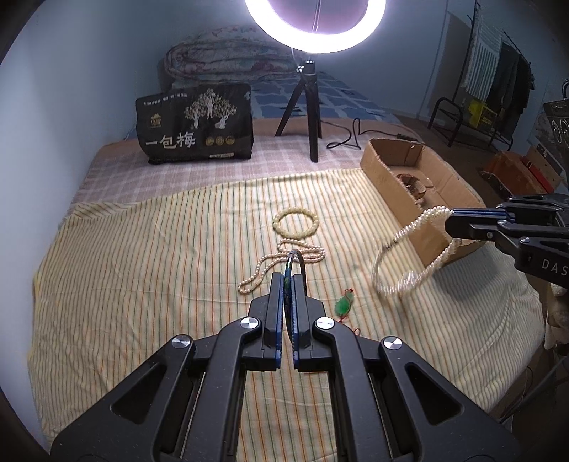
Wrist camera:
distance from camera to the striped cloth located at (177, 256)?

Depth: 10.2 in.

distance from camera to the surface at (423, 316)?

Depth: 8.7 in.

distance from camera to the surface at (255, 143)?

Depth: 18.0 in.

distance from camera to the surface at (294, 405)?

Depth: 6.3 in.

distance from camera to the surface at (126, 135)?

Depth: 21.7 in.

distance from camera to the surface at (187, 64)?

Depth: 30.3 in.

